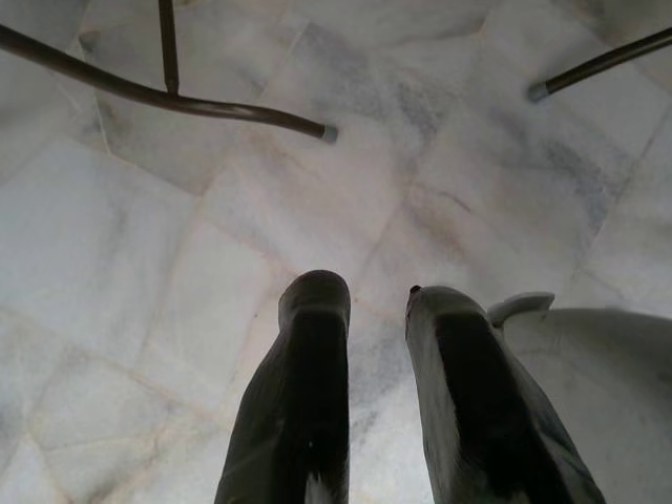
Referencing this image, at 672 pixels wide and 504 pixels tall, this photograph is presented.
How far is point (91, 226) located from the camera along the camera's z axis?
2.197 ft

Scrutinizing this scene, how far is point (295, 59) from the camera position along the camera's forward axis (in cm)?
67.3

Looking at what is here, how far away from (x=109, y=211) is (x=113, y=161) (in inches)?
3.20

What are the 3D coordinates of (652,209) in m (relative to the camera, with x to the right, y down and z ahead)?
(0.462, -0.062, 0.628)

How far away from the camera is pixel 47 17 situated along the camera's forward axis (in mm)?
743

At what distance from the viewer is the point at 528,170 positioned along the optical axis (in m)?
0.64

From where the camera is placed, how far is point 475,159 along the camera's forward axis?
2.112ft

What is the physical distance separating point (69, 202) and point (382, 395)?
57.2 centimetres

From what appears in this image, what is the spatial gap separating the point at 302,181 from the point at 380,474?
44.6cm

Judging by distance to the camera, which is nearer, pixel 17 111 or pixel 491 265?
pixel 491 265

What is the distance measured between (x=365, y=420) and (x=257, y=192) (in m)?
0.38

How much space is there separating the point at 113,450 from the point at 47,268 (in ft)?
0.98

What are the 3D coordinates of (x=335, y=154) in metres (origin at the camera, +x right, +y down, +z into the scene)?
(-0.006, -0.147, 0.656)

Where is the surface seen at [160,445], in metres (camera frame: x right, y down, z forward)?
(-0.271, 0.294, 0.642)

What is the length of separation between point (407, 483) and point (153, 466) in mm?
379

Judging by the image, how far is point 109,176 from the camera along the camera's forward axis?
67.5cm

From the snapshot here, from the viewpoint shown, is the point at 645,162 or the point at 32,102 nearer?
the point at 645,162

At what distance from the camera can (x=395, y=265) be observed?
25.13 inches

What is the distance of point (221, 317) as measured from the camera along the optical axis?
0.65m

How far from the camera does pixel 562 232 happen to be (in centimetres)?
62.9
